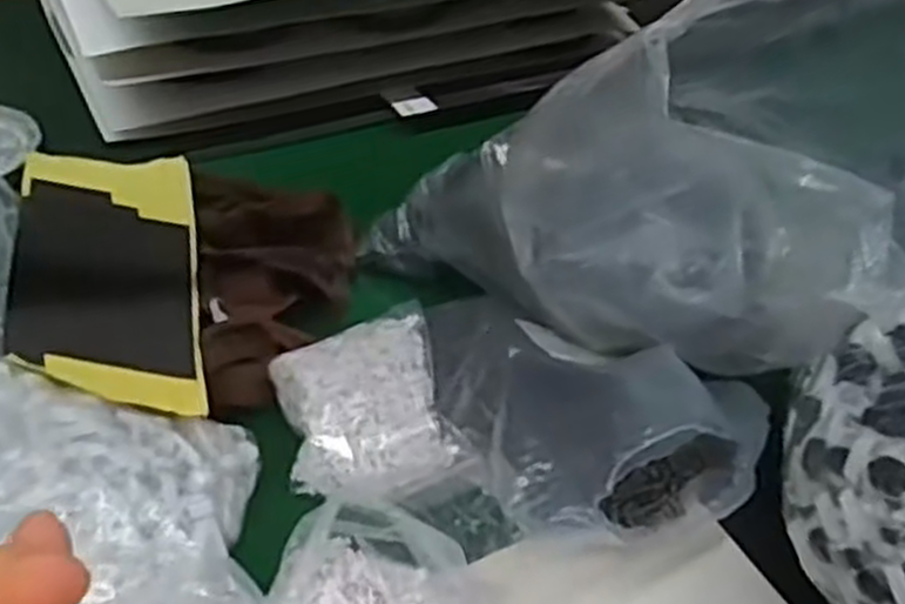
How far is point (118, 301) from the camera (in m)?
0.523
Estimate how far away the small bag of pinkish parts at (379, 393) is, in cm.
51.7
